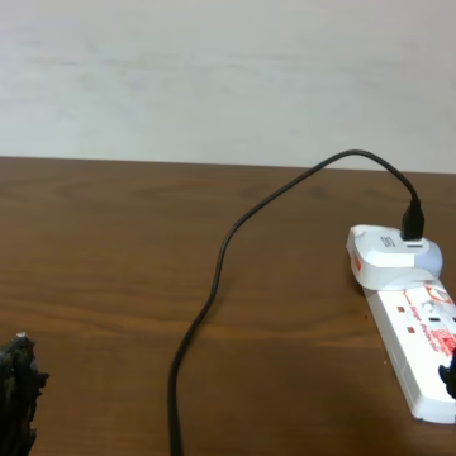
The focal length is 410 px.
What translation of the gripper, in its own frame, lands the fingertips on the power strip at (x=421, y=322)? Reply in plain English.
Measured from the fingertips in the end effector's frame, the power strip at (x=421, y=322) lies 0.136 m to the right, 0.119 m down and 0.175 m forward.

